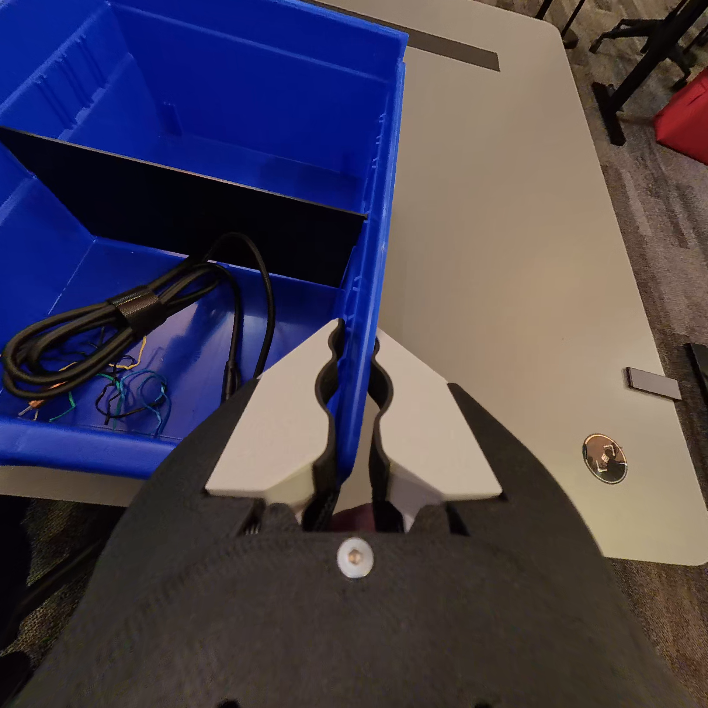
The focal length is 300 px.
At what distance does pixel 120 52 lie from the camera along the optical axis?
0.702 ft

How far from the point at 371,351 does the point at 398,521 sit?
0.359ft

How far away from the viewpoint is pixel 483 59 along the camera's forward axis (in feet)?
1.352

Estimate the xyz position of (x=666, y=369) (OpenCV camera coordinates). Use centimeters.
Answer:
(121.0, 5.9, 115.2)

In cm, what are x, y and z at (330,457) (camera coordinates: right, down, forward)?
(-0.6, 2.5, 7.3)

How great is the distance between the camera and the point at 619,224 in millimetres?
1438

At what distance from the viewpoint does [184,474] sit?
66mm

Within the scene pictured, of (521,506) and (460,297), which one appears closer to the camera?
(521,506)

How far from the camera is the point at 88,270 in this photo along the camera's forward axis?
20.6 centimetres

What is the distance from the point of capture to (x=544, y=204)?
31.7cm

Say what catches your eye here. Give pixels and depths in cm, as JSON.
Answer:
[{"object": "grey table", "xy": [498, 268], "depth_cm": 27.3}, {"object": "blue bin", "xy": [383, 191], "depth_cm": 14.6}, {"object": "round metal disc", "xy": [604, 458], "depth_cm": 21.9}, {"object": "black divider", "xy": [191, 207], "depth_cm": 17.3}]

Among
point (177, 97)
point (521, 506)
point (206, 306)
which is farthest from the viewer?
point (177, 97)

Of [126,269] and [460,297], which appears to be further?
[460,297]

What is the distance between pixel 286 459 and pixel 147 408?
15.4 centimetres

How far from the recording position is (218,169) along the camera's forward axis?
26.1 cm

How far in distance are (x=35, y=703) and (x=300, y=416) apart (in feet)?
0.190

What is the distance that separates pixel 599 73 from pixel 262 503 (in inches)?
124.89

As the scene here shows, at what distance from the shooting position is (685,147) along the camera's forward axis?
1.727 meters
